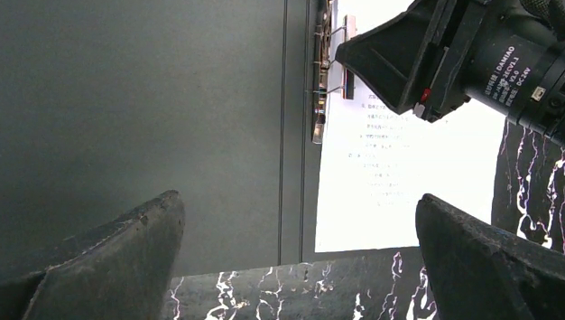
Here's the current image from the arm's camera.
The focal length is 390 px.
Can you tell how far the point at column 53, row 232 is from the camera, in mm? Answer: Approx. 275 millimeters.
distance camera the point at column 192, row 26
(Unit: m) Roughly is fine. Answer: Approx. 0.29 meters.
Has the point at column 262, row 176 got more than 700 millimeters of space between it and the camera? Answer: No.
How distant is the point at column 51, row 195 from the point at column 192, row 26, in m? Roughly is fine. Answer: Approx. 0.15 meters.
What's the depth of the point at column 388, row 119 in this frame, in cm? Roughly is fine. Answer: Approx. 35 centimeters.
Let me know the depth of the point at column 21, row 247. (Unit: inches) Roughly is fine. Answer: Approx. 11 inches.
